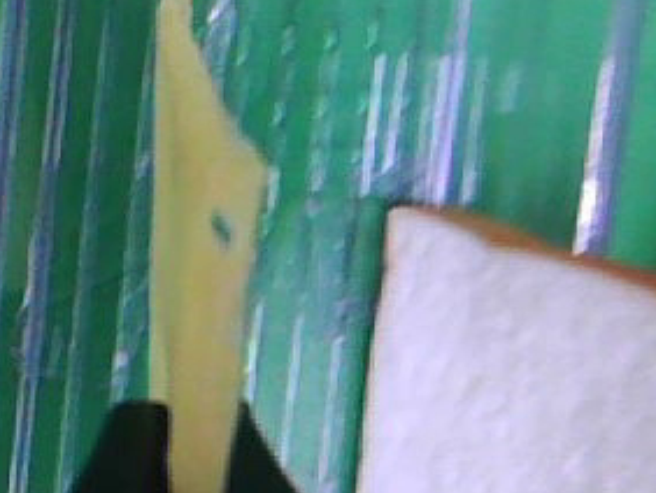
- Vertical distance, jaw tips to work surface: 0.153 m
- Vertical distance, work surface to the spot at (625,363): 0.087 m
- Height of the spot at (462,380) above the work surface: 0.044 m
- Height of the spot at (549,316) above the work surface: 0.066 m
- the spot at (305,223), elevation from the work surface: 0.000 m
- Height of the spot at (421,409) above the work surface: 0.032 m
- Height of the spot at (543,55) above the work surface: 0.000 m
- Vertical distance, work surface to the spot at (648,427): 0.094 m
